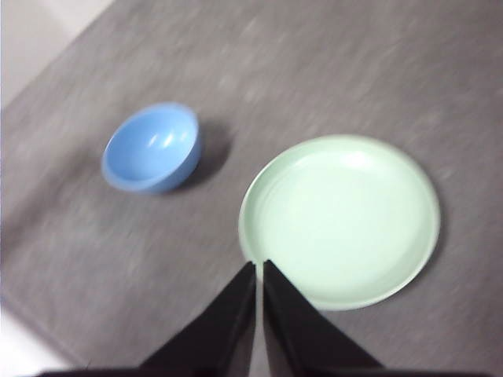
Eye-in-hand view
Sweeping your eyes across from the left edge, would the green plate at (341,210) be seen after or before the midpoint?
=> After
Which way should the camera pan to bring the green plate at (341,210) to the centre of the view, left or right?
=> Right
